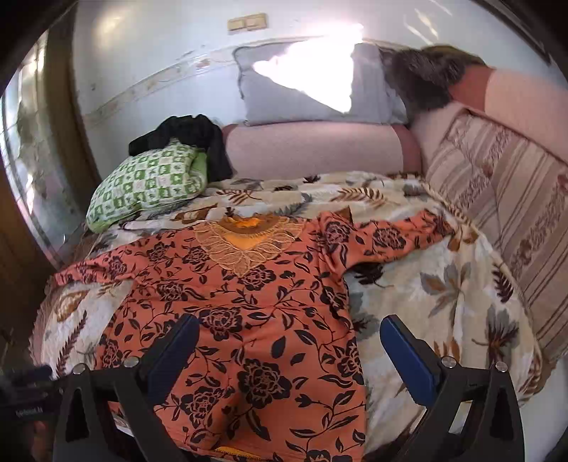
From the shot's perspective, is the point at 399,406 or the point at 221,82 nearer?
the point at 399,406

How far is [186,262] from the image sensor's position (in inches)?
18.15

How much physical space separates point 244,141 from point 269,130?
9.7 cm

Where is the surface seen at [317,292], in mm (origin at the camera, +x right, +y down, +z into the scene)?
(51, 74, 374)

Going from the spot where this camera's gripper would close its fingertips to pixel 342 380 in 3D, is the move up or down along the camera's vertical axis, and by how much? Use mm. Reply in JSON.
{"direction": "down", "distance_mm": 137}

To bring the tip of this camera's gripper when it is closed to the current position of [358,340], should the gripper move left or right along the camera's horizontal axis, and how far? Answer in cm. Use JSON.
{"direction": "right", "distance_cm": 10.7}

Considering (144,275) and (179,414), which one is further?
(144,275)

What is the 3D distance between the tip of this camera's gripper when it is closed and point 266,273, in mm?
288

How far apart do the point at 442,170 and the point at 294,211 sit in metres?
0.521

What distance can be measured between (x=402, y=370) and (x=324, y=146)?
713mm

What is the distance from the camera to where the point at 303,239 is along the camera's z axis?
0.493 metres

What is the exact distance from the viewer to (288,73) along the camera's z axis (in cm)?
61.4

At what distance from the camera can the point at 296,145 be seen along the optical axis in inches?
26.51

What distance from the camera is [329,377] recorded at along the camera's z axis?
24.4 centimetres

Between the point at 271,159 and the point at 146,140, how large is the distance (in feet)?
1.587

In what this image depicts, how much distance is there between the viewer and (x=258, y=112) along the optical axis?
0.702 meters

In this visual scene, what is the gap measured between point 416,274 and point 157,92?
1.263 meters

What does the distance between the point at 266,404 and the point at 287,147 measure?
70.4cm

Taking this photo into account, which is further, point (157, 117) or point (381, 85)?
point (157, 117)

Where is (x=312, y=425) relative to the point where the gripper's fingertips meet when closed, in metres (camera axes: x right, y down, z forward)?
(0.030, 0.184, 0.080)

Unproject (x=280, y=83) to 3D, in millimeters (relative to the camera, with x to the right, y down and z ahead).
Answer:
(-26, -619, 637)

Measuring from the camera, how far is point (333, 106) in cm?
67.3

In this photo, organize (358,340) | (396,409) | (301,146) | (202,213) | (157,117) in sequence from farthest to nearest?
(157,117), (301,146), (202,213), (358,340), (396,409)

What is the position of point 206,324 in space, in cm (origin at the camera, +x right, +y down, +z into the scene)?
(-12.9, 11.7, 31.5)

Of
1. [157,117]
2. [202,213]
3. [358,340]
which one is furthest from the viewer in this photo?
[157,117]

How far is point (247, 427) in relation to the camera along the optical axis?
0.698ft

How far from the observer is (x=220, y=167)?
0.693 metres
